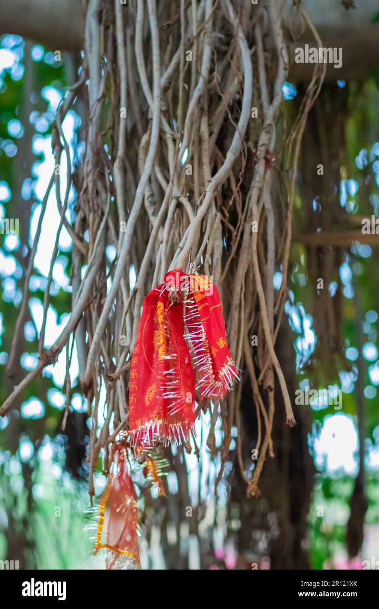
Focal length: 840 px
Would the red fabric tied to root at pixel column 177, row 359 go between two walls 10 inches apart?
Yes.
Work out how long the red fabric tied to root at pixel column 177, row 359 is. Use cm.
About 28.0 centimetres.
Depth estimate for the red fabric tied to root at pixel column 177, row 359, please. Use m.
About 1.340 metres.
